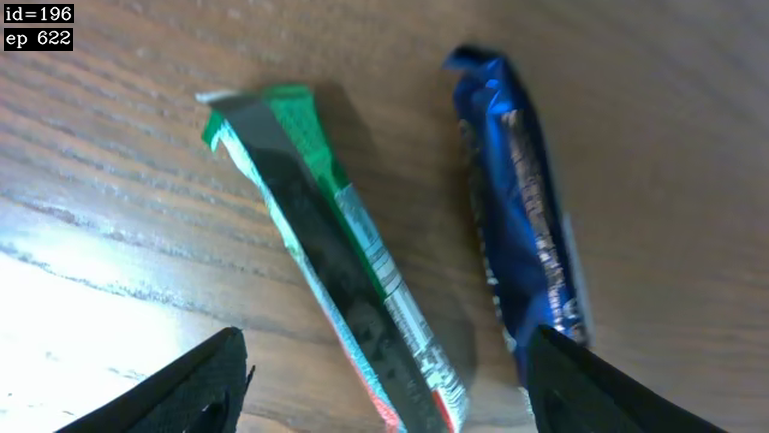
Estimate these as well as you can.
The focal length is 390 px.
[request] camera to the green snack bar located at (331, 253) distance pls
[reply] 107 mm.
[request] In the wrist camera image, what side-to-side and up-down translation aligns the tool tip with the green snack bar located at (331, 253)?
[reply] 14 mm left / 17 mm up.
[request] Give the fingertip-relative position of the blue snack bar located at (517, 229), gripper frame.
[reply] 43 mm right / 16 mm up / 39 mm forward.
